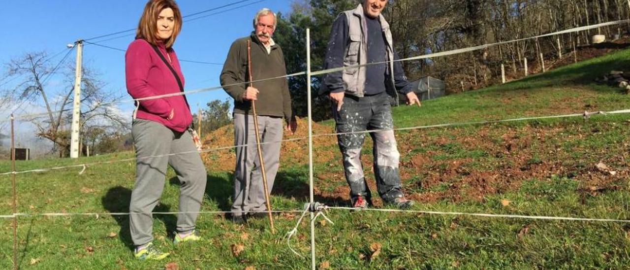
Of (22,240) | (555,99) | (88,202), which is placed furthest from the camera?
(555,99)

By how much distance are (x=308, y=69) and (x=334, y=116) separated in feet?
3.30

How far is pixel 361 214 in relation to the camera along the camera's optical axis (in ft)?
11.3

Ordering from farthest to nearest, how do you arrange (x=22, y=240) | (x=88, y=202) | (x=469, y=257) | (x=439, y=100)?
1. (x=439, y=100)
2. (x=88, y=202)
3. (x=22, y=240)
4. (x=469, y=257)

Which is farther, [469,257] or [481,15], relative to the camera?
[481,15]

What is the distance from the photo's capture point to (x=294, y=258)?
9.29ft

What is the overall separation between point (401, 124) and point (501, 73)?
1685 centimetres

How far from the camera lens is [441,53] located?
2428 mm

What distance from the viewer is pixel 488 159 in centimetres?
597

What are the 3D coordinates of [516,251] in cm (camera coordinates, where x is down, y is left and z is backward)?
(66, -114, -243)

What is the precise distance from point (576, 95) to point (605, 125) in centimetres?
647

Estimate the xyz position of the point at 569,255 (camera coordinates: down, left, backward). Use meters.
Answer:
(0.64, -1.36, -2.29)

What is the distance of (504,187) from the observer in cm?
411

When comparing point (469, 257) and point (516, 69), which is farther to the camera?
point (516, 69)

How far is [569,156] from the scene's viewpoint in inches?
210

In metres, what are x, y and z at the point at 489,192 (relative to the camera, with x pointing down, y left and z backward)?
(0.54, -1.64, -4.01)

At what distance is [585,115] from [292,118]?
2.59 meters

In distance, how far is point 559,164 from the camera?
16.3 feet

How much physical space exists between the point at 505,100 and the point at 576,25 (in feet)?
58.2

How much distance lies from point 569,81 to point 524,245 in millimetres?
16095

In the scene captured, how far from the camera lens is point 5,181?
27.8 ft

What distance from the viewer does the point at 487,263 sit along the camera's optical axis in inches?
93.5
